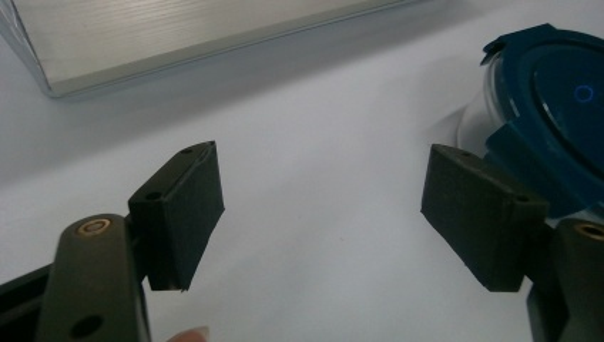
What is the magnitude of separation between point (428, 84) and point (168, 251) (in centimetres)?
24.8

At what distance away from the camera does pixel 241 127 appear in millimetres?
198

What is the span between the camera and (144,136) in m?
0.180

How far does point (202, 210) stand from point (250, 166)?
9.5 cm

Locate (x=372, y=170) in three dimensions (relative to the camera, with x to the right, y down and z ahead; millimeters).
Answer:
(47, 0, 203)

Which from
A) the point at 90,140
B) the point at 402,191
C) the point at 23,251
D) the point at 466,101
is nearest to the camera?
the point at 23,251

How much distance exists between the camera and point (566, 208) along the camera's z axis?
138mm

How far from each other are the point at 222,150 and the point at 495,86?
0.156 m

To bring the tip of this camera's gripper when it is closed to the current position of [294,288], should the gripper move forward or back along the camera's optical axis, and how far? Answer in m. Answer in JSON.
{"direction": "forward", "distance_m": 0.043}

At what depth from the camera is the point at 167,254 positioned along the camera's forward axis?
75 millimetres

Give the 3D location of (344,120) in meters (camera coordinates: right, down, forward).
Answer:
(0.031, -0.035, 0.219)

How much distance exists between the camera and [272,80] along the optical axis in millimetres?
224

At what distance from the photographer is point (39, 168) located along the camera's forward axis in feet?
0.518

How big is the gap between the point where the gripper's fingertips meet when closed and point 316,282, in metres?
0.070

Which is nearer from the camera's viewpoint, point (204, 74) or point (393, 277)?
point (393, 277)

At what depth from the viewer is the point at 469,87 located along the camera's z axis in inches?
10.48

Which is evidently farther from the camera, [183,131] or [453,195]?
[183,131]

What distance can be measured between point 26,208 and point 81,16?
0.421 feet

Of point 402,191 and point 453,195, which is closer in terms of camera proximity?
point 453,195

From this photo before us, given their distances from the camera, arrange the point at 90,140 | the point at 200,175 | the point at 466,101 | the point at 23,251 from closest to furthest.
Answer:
the point at 200,175
the point at 23,251
the point at 90,140
the point at 466,101

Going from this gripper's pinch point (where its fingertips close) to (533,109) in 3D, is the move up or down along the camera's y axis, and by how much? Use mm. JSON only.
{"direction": "up", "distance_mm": 38}

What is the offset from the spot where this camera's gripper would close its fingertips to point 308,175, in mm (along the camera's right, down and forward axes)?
(-6, -3, 78)

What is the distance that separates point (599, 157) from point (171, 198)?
0.611ft

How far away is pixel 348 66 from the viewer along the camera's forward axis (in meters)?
0.248

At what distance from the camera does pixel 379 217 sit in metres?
0.186

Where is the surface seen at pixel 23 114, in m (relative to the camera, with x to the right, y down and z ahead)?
(-0.155, -0.031, 0.171)

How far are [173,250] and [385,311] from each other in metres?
0.125
